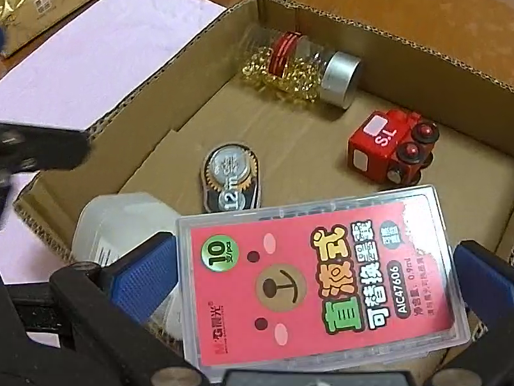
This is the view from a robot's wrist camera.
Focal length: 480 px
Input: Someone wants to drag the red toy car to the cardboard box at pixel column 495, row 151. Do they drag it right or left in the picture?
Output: right
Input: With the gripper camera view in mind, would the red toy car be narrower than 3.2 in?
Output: yes
